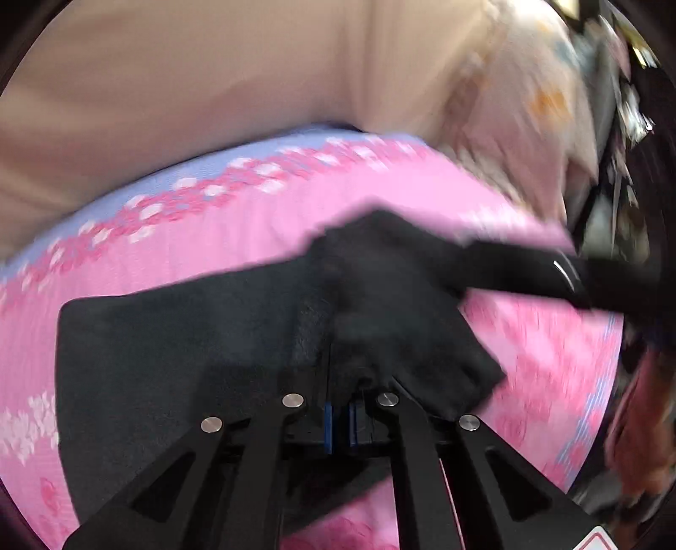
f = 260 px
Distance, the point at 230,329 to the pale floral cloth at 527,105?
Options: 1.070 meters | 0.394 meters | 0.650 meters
0.650 meters

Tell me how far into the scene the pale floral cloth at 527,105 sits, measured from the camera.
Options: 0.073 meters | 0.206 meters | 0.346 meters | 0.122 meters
0.346 meters

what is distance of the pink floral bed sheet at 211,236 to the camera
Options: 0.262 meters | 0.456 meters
0.262 meters

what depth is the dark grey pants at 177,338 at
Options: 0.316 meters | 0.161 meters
0.161 meters

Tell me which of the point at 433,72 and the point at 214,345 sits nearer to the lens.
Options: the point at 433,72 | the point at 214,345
the point at 214,345

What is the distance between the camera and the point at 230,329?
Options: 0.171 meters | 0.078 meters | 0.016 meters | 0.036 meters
0.171 meters

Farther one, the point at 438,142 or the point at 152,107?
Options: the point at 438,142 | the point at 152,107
the point at 438,142

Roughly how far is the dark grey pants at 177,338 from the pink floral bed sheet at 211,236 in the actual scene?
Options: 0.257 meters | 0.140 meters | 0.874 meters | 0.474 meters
0.140 meters

